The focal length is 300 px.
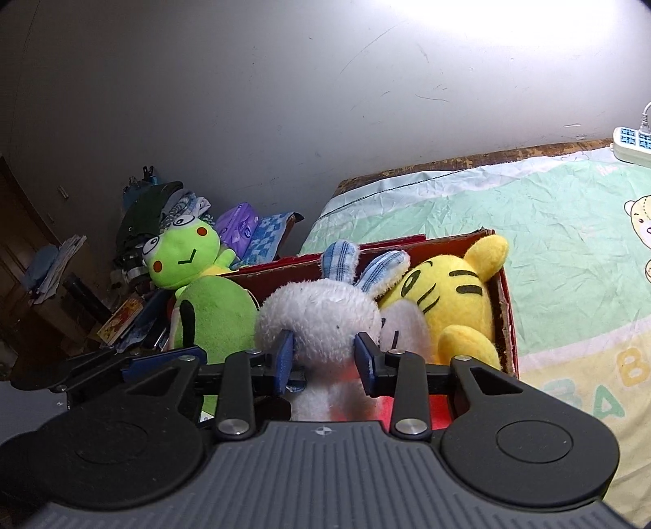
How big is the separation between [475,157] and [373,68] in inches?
10.55

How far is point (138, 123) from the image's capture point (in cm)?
74.4

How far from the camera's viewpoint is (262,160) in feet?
2.399

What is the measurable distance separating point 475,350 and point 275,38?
2.127 feet

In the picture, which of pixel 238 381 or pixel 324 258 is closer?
pixel 238 381

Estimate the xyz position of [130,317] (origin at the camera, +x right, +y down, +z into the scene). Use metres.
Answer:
(-0.499, 0.137, 0.656)

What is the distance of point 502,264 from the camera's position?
0.160 meters

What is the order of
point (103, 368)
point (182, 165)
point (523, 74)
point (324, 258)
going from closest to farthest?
point (103, 368) < point (324, 258) < point (523, 74) < point (182, 165)

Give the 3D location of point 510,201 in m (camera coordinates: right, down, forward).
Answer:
(0.280, -0.095, 0.389)

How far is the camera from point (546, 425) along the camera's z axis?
0.048 m

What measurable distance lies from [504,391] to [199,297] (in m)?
0.203

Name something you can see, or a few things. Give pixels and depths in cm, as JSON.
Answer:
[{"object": "red box", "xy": [507, 322], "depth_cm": 13.8}]

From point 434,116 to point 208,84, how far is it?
528mm

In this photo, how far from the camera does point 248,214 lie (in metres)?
0.708

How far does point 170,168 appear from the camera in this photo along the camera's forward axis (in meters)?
0.842

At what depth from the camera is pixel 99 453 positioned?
0.039 meters

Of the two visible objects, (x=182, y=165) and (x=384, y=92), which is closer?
(x=384, y=92)

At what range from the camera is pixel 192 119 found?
0.692 m
